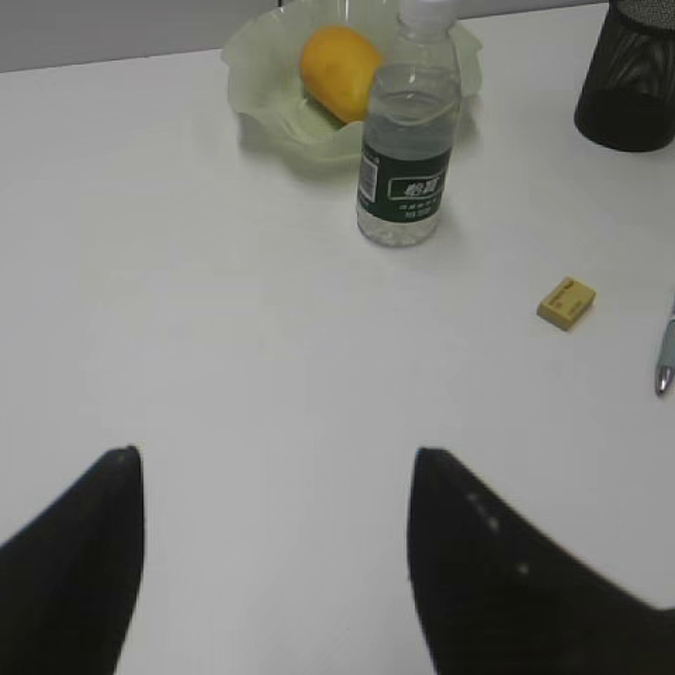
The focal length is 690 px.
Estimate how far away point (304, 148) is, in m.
0.533
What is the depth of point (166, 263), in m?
0.492
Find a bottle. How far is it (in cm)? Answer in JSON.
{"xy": [416, 90], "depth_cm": 40.9}
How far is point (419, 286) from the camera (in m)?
0.466
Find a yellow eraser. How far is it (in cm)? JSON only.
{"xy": [570, 298], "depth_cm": 43.7}
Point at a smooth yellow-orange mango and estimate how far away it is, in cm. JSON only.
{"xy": [338, 62], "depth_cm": 56.1}
